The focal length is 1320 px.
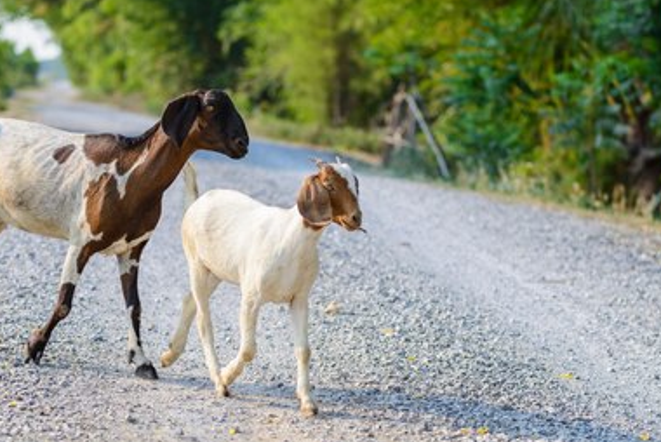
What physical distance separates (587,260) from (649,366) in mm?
4457

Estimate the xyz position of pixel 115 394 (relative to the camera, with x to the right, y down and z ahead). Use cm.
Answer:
(-125, 101, 765)

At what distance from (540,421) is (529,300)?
157 inches

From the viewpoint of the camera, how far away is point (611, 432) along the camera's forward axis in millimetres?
7608

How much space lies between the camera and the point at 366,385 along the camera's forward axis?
821cm

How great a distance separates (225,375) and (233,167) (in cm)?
1266

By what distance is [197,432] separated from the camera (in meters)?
6.96

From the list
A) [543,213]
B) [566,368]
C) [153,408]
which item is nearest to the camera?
[153,408]

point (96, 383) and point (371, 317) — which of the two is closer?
point (96, 383)

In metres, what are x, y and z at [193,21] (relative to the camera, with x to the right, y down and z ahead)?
(-4.44, -6.46, 43.23)

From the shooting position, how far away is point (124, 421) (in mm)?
7078

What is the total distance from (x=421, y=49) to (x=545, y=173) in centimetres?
707

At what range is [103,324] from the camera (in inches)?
380

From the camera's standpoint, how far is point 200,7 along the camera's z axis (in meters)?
42.8

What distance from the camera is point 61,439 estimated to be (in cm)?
670

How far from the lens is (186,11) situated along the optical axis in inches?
1677

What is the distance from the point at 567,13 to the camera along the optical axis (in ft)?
67.9

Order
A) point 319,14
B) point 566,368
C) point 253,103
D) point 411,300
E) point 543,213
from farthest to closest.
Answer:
point 253,103, point 319,14, point 543,213, point 411,300, point 566,368

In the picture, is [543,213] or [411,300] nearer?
[411,300]

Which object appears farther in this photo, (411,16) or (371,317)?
(411,16)

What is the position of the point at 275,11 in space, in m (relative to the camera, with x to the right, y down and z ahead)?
(-1.39, -5.29, 33.66)

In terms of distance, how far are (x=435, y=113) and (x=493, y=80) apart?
25.1ft

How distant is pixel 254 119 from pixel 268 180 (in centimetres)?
1937
